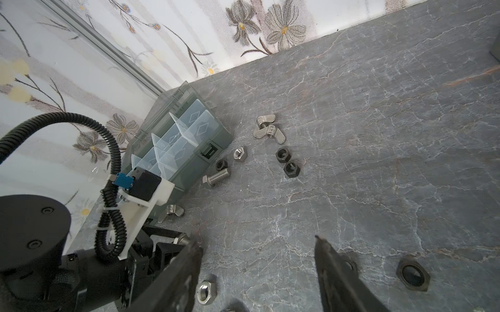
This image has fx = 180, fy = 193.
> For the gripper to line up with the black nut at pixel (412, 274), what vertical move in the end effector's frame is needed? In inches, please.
down: 3.0 inches
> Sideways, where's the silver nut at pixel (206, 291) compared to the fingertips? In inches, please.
left: 2.7 inches
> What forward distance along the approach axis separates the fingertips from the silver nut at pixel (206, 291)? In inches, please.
3.0 inches
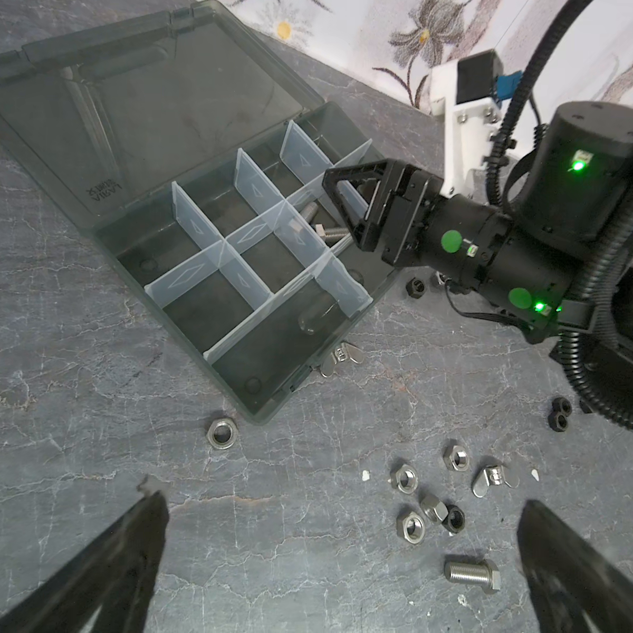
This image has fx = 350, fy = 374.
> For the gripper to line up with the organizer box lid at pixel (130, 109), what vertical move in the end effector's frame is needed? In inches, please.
up: 3.9 inches
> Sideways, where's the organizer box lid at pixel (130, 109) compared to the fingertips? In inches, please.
left: 8.5 inches
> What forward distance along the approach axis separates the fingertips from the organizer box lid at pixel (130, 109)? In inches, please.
14.1 inches
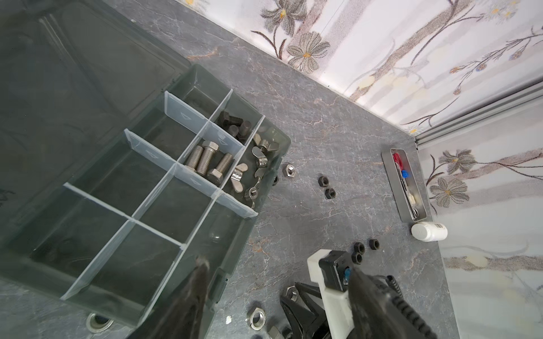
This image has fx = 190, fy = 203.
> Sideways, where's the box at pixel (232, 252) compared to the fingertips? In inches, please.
left: 2.5 inches
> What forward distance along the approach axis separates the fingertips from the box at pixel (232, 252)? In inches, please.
5.3 inches
